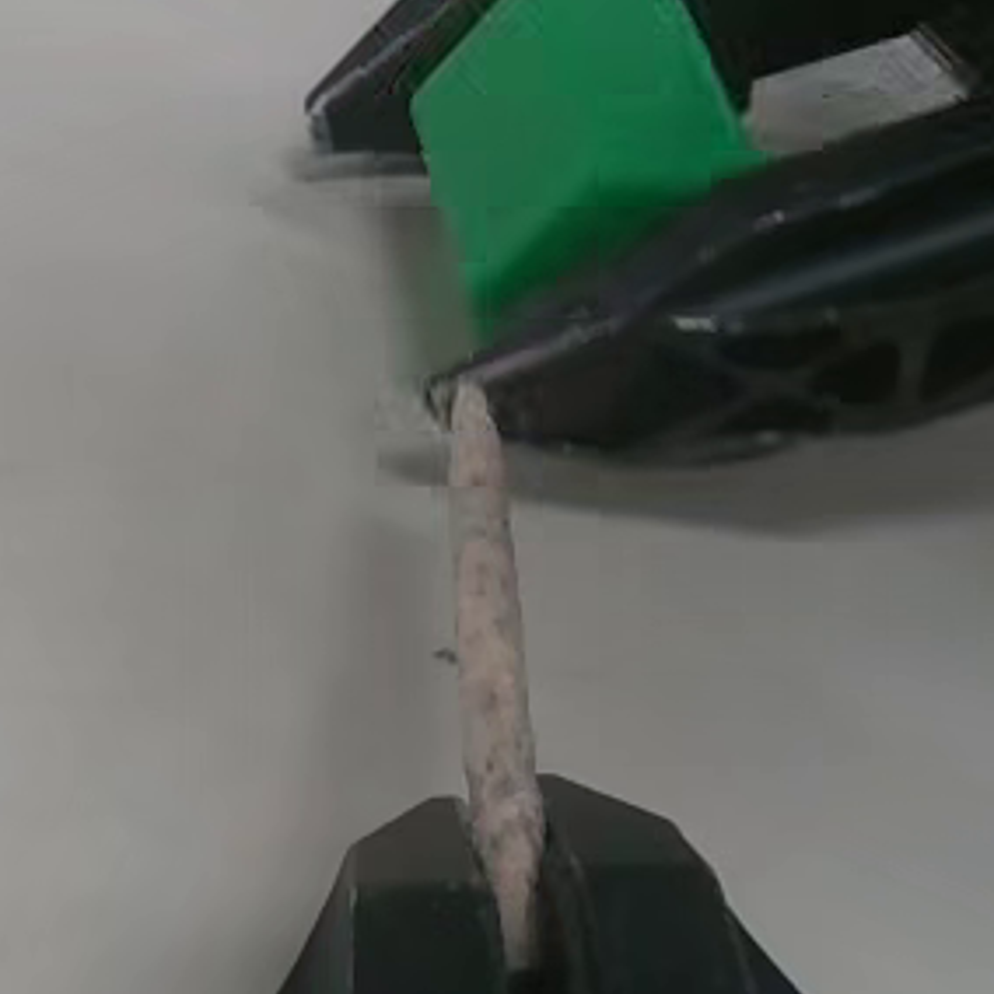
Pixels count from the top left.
[request] To grasp the green block, what opening width is needed?
[reply] 2.9 cm.
[request] Please report the distance between the lens and the green block.
[reply] 12.5 cm.
